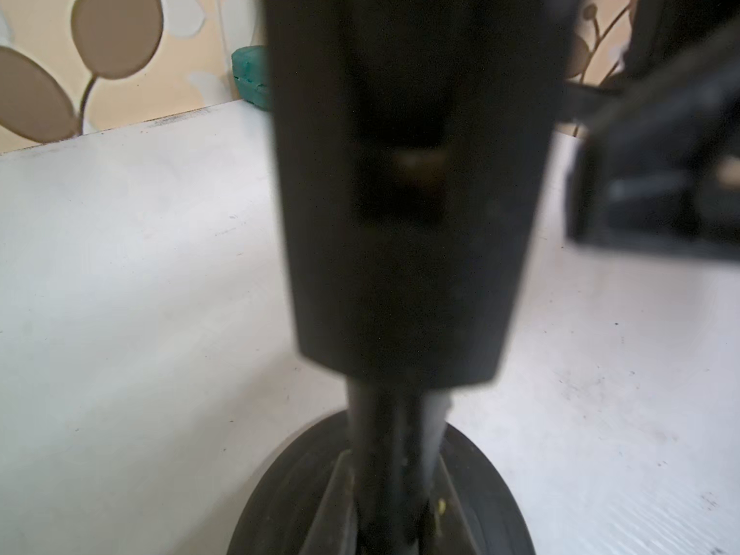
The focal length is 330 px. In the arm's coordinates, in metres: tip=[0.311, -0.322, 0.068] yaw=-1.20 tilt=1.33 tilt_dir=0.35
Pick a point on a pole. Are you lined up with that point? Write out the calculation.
Pole: at (392, 449)
Spot straight below the gripper: (379, 529)
Offset right in the image: about -0.003 m
Offset up in the image: about -0.016 m, after correcting for the viewing angle (in raw pixels, the point is above the landing spot)
Image right, in the arm's axes = (cos(yaw), sin(yaw)) = (cos(-1.20), sin(-1.20)) = (0.362, -0.932)
Image up, in the arm's axes = (-sin(yaw), cos(yaw)) = (0.932, 0.362)
Move = offset right * image right + offset up * image up = -0.003 * (0.362, -0.932) + (-0.016) * (0.932, 0.362) = (-0.016, -0.003) m
New position = tip + move = (0.311, -0.322) + (-0.016, -0.003) = (0.295, -0.325) m
Length of the move = sqrt((-0.016)^2 + (-0.003)^2) = 0.016 m
Lined up (within 0.02 m)? 0.016 < 0.02, so yes
